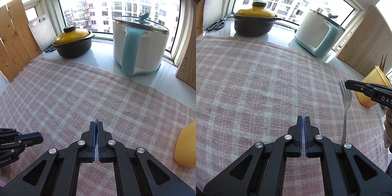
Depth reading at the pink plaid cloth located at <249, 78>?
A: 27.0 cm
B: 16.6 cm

B

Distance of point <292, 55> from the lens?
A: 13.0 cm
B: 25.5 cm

B

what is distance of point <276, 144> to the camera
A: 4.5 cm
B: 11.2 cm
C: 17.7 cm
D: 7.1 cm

D

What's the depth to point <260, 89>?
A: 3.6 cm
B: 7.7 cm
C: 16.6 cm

C

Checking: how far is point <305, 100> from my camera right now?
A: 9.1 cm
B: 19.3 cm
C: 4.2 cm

B

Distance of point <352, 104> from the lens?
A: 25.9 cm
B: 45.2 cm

A

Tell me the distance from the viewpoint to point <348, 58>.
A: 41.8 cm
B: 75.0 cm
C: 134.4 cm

A

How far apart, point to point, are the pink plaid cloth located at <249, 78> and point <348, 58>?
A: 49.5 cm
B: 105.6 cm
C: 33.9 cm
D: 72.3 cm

A

